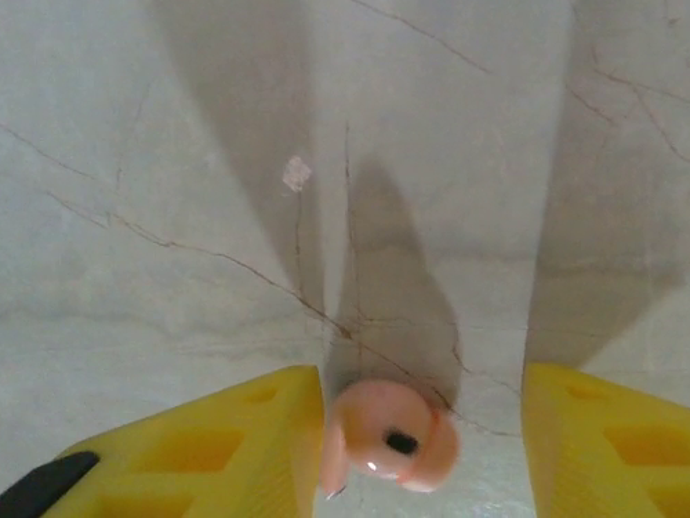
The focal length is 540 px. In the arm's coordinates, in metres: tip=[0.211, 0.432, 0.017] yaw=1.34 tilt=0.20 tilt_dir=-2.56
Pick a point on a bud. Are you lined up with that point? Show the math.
Bud: pixel (388, 437)
Spot straight below the gripper: (420, 393)
Gap right in the image ≈ -0.005 m
Gap up in the image ≈ -0.006 m
Image right, in the arm's axes = (cos(yaw), sin(yaw)) = (cos(1.34), sin(1.34)) = (0.229, 0.973)
Image up, in the arm's axes = (-sin(yaw), cos(yaw)) = (-0.973, 0.229)
Move = gap right × image right + gap up × image up = -0.005 × (0.229, 0.973) + (-0.006) × (-0.973, 0.229) = (0.005, -0.006) m
Target = tip + move = (0.211, 0.432) + (0.005, -0.006) = (0.216, 0.426) m
Distance to move = √(0.005² + (-0.006)²) = 0.008 m
Lined up (within 0.02 m)? 0.008 < 0.02, so yes
